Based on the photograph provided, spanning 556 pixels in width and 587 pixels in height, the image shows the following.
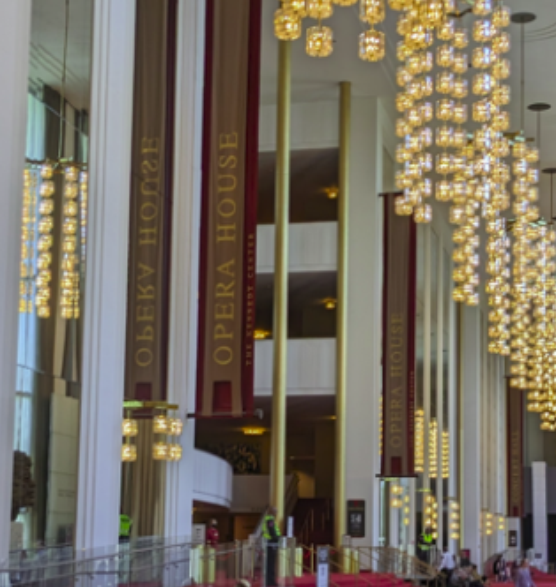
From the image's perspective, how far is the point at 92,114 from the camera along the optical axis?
54.3 ft

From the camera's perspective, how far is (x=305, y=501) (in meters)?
45.1

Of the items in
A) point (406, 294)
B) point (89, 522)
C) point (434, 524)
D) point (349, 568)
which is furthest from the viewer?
point (434, 524)

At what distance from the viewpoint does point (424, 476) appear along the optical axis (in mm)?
38693

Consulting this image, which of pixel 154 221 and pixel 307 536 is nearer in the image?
pixel 154 221

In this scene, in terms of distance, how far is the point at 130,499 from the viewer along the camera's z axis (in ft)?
72.2

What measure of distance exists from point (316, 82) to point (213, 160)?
1345cm

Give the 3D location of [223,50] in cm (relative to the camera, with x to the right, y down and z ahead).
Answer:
(-76, -345, 1895)

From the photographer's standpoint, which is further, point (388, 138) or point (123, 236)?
point (388, 138)

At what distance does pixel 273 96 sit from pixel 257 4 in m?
14.2

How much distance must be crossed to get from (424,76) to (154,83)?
6.22 metres

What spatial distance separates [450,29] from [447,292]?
32340 millimetres

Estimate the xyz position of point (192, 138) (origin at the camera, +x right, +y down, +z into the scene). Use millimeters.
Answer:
(-1230, -2225, 19246)

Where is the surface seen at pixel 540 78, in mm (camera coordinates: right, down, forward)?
(5867, -4799, 29712)

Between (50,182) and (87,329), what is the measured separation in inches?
91.4

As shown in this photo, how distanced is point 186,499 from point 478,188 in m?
7.39

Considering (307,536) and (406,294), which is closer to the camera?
(406,294)

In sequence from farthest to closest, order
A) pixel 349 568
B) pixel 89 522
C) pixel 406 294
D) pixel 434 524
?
pixel 434 524, pixel 406 294, pixel 349 568, pixel 89 522

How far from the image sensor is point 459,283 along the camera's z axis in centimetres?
1747

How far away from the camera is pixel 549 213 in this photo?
1613 inches

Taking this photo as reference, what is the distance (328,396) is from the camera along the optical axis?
33811 millimetres

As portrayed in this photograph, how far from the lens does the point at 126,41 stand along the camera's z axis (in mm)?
16969

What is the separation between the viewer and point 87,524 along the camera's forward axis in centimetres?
1592
